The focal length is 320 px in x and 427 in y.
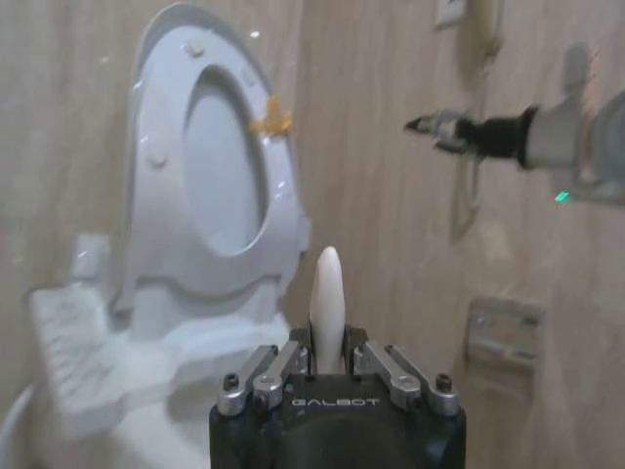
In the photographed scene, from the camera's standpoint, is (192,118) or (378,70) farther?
(378,70)

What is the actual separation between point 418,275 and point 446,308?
0.329 feet

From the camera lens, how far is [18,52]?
2.080 feet

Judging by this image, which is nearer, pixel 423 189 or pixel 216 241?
pixel 216 241

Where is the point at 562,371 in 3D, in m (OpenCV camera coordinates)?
(0.531, 0.211, 0.667)

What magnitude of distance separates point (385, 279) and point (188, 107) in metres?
0.637

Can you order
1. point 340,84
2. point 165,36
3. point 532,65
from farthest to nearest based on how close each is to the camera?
1. point 340,84
2. point 532,65
3. point 165,36

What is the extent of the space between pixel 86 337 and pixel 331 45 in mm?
1008

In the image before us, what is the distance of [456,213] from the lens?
2.714ft

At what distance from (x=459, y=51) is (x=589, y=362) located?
0.625 metres

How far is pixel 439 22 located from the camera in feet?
2.890

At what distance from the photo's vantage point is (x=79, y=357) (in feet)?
1.435

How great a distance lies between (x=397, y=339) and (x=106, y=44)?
0.939 meters

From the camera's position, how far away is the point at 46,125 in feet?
2.189

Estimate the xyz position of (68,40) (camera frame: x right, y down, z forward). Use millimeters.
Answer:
(-535, -326, 694)

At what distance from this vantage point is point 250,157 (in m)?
0.767

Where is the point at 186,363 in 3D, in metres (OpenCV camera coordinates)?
(-0.227, 0.167, 0.564)

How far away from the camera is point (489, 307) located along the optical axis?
30.08 inches

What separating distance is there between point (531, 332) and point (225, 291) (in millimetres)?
677

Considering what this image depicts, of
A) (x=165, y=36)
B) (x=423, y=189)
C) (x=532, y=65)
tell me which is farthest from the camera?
(x=423, y=189)

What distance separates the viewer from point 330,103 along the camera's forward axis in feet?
3.730

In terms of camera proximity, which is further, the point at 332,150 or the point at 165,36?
the point at 332,150

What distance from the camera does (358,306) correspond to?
1013 millimetres
